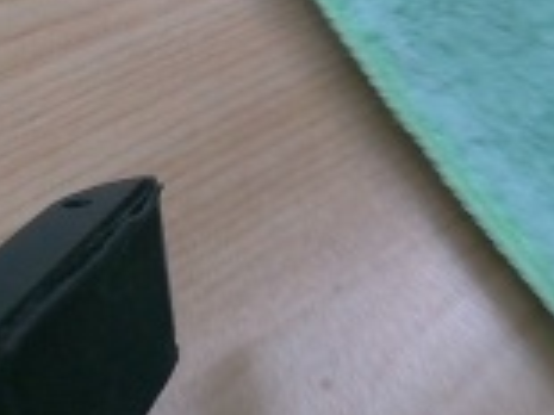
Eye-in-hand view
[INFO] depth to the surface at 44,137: 14.9 cm
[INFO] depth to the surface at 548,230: 12.5 cm
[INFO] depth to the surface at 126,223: 9.2 cm
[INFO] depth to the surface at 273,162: 14.0 cm
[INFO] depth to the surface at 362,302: 12.5 cm
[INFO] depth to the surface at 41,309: 7.6 cm
